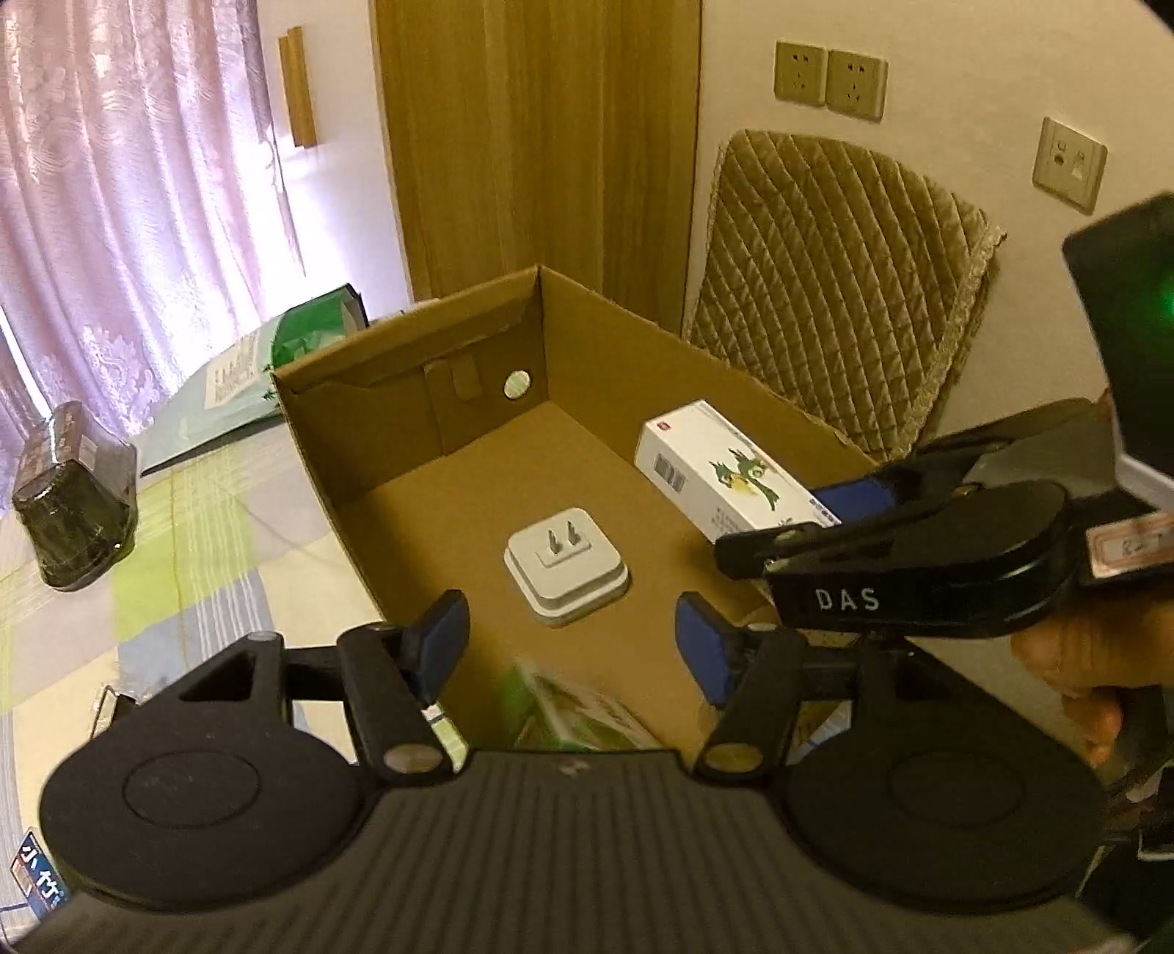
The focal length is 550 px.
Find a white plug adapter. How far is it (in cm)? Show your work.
Pixel: (566, 573)
Edges: (543, 520), (590, 611)
Apparent span = √((590 − 543)² + (611 − 520)²) = 102 px
Actual span ≈ 6.3 cm
Depth = focal length × actual span ÷ apparent span = 550 × 6.3 ÷ 102 = 34.0 cm
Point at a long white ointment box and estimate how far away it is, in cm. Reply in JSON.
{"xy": [727, 470], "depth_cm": 21.9}
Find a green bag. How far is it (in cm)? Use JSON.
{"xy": [243, 382], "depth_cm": 44.9}
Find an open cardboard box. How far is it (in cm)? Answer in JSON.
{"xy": [353, 448], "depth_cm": 37.0}
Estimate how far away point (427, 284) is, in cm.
62.7
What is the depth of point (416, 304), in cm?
63.0
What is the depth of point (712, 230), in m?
0.740
